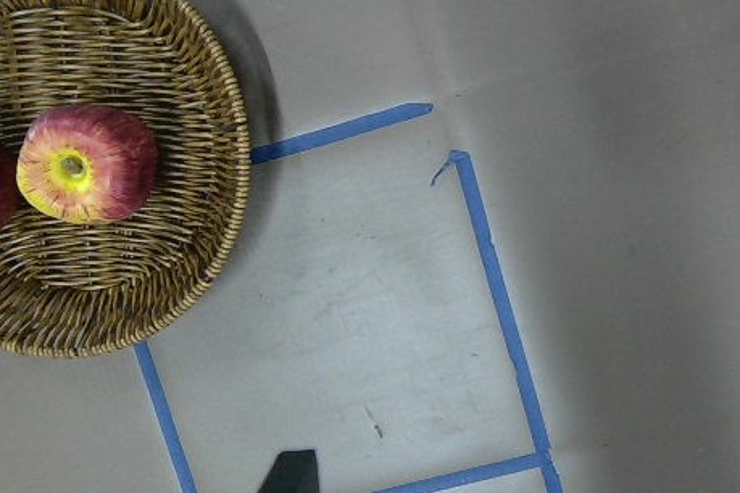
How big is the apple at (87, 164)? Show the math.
Physical span ~ 6.5 cm
Endpoints: (87, 105), (87, 223)
Span in the image = 223 - 105 = 118 px
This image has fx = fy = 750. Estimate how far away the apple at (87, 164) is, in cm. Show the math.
Distance = focal length * physical span / span in the image = 750 * 6.5 / 118 = 41.3 cm
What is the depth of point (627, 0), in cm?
44.5
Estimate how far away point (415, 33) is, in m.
0.455
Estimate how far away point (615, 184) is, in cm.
45.8
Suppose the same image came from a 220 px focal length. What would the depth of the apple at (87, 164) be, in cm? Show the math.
Distance = focal length * physical span / span in the image = 220 * 6.5 / 118 = 12.1 cm
